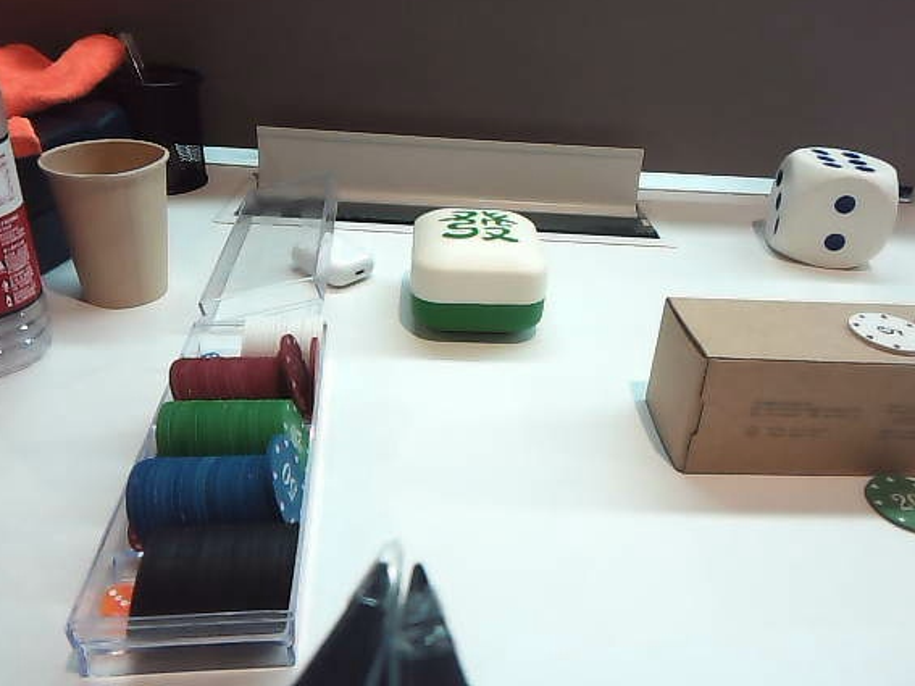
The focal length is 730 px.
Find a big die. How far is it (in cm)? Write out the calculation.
Pixel: (831, 205)
Opposite edges: (817, 266), (846, 150)
Size in pixels = √((846 − 817)² + (266 − 150)²) = 120 px
True size ≈ 10.1 cm
Depth = focal length × true size ÷ size in pixels = 730 × 10.1 ÷ 120 = 61.4 cm
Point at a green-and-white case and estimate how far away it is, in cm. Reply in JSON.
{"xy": [476, 271], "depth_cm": 44.4}
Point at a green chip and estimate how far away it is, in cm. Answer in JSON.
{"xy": [910, 502], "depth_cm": 35.6}
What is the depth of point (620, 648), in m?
0.275
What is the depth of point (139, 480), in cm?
28.4
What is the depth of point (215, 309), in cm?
47.5
